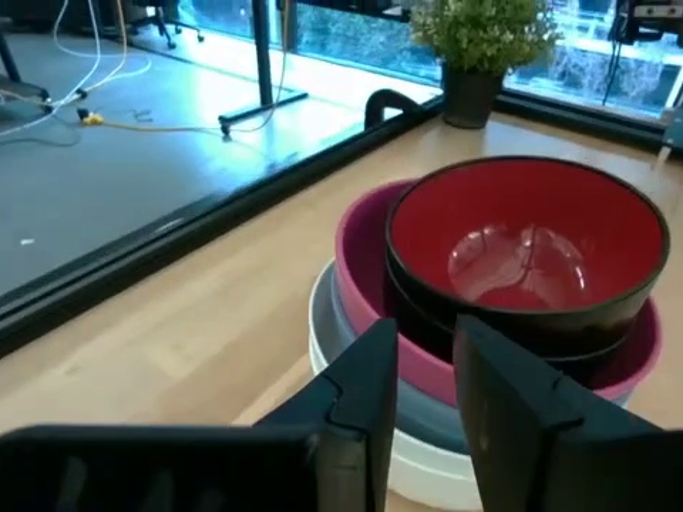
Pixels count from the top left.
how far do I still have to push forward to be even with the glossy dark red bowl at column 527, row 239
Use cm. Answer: To be level with the glossy dark red bowl at column 527, row 239, the gripper must still advance 13.6 cm.
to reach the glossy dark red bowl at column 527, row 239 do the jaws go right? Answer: Yes
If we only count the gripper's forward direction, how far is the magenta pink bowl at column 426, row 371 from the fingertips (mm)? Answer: Looking down the gripper's axis, the fingertips are behind the magenta pink bowl at column 426, row 371 by 45 mm.
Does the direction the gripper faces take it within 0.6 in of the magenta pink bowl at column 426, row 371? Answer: No
